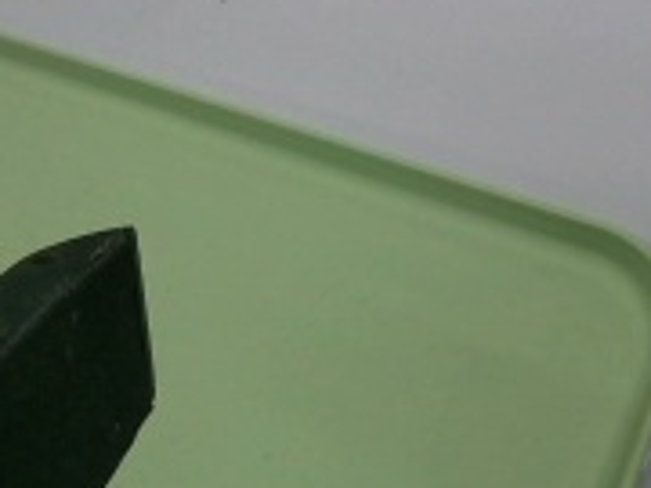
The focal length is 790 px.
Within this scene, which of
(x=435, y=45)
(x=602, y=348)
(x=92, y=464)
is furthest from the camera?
(x=435, y=45)

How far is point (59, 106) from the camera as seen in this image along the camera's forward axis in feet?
1.077

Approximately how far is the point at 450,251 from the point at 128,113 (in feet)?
0.478

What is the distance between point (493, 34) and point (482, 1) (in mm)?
23

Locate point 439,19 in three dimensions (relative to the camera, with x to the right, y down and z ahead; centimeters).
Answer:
(4.8, -9.5, 32.5)

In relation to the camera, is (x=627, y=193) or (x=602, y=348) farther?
(x=627, y=193)

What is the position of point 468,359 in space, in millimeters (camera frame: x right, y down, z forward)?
(41, 33, 220)

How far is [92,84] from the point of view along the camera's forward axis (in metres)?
0.330

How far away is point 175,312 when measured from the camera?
25.2 centimetres

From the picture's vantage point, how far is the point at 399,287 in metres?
0.241

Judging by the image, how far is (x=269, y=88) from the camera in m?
0.315

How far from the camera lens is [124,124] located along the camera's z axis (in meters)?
0.315

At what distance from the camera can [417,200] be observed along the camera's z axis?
26.0 centimetres

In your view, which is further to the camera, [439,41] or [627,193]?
[439,41]

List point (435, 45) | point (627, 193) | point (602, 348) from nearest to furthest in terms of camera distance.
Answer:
point (602, 348) < point (627, 193) < point (435, 45)

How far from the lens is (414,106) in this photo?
0.961 feet

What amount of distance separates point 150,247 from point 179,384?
0.056 meters

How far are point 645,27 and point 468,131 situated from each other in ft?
0.300

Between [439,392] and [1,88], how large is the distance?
0.760 ft

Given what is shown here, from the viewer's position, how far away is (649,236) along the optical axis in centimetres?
23.6

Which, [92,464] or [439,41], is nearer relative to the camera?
[92,464]

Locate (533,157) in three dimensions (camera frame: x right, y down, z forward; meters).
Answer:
(0.073, -0.030, 0.266)

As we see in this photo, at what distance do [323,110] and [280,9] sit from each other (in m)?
0.074
